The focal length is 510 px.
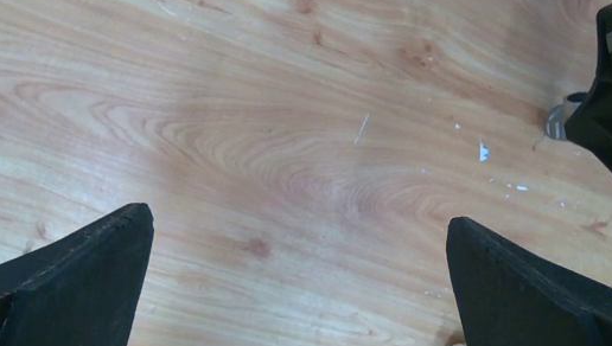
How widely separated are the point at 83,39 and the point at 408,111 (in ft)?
0.70

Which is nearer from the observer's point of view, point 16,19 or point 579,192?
point 16,19

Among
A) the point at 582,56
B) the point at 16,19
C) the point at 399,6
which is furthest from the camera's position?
the point at 582,56

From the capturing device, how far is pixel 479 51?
0.36 m

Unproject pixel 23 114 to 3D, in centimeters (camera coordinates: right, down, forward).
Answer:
(-16.6, -3.4, 29.5)

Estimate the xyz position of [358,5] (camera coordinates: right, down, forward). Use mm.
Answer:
(35, -111, 337)

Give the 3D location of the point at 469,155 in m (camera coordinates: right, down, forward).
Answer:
(0.116, -0.012, 0.365)

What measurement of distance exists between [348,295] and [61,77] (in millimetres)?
229

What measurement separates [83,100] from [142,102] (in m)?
0.03

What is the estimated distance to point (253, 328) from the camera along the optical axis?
1.111ft

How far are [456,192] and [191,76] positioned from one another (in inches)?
7.82

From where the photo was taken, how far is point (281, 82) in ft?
1.08

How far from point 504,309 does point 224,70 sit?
250 mm

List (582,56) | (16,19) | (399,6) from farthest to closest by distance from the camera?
(582,56)
(399,6)
(16,19)

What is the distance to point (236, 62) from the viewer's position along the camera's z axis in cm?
32.2

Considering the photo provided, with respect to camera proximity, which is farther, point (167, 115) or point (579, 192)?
point (579, 192)

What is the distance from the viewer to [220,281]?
331 mm

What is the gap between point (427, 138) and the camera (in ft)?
1.17

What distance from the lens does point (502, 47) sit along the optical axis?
36.5cm

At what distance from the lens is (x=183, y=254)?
1.062ft

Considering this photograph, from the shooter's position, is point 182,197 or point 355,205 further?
point 355,205

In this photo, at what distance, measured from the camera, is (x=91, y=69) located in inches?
11.88

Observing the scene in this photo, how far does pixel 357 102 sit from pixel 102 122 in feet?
0.53
